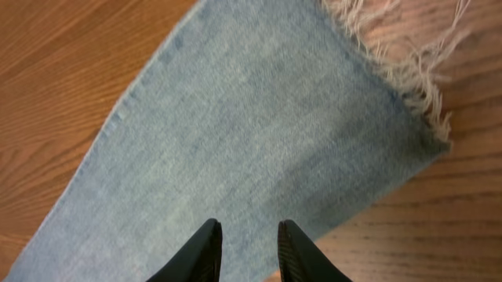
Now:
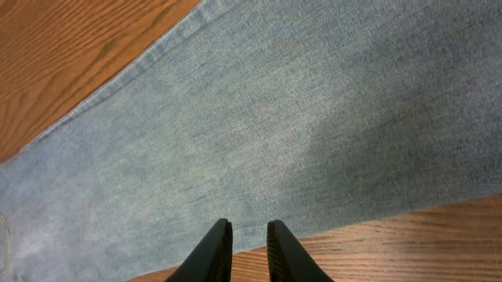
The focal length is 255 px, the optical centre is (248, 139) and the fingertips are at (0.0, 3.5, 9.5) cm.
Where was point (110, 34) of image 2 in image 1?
[101, 121]
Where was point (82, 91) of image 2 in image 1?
[71, 163]
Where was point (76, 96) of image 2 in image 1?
[65, 166]
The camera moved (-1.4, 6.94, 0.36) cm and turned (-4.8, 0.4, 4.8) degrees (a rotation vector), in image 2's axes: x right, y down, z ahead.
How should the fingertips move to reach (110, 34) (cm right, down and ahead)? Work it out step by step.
In image 1: (101, 121)
Lens distortion: small
Without the rotation = (101, 121) rotated by (4.8, -0.4, -4.8) degrees = (96, 112)
Shift in y = 112 - 34 = 78 px
Pixels from centre = 112 - 139 = -27 px
Depth = (focal length * move down - pixels from centre * move ahead) / shift = (255 * 6.94 - (-27) * 0.36) / 78 = (1769.7 - (-9.72)) / 78 = 1779.42 / 78 = 22.8 cm
Right of the camera ~ -12.5 cm
Down from the camera ~ -9.5 cm
From the fingertips = (right, down, depth) - fingertips = (-12.5, -9.5, 22.8) - (0.0, 3.5, 9.5) = (-12.5, -13.0, 13.3) cm
Between the fingers? no
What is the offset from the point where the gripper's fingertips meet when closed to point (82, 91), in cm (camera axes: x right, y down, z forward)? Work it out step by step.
In image 1: (71, 163)
Lens distortion: small
Without the rotation = (71, 163) rotated by (4.8, -0.4, -4.8) degrees = (71, 156)
Shift in y = 156 - 91 = 65 px
Pixels from centre = 156 - 139 = 17 px
Depth = (focal length * move down - pixels from centre * move ahead) / shift = (255 * 6.94 - 17 * 0.36) / 65 = (1769.7 - 6.12) / 65 = 1763.58 / 65 = 27.1 cm
Right of the camera ~ -17.8 cm
Down from the camera ~ -5.2 cm
From the fingertips = (right, down, depth) - fingertips = (-17.8, -5.2, 27.1) - (0.0, 3.5, 9.5) = (-17.8, -8.7, 17.6) cm
Between the fingers? no
